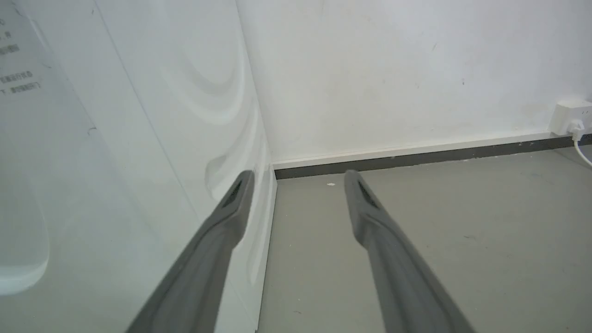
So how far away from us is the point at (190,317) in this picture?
5.3 cm.
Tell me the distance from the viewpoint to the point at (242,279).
34.9 cm.
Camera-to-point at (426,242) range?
50.5 cm.
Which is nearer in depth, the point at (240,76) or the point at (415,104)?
The point at (240,76).
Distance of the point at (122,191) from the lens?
15.7 cm.
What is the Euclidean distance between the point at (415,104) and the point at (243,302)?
64.3 cm.
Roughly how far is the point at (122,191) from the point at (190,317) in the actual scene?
14.2 cm.
